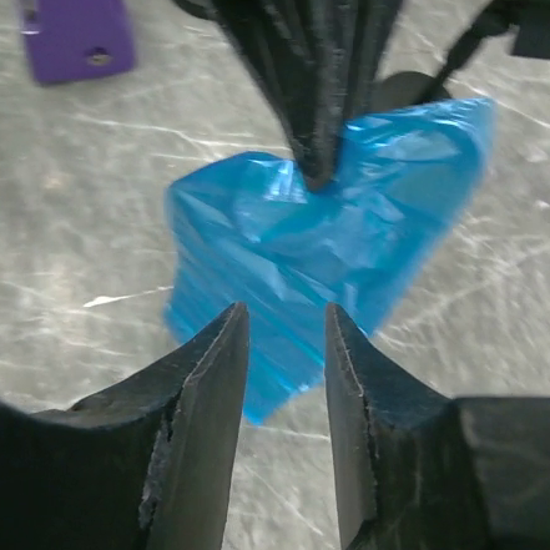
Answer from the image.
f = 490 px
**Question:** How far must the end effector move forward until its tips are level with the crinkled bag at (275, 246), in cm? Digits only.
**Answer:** 4.1

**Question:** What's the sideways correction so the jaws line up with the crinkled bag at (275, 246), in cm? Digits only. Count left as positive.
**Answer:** 0.5

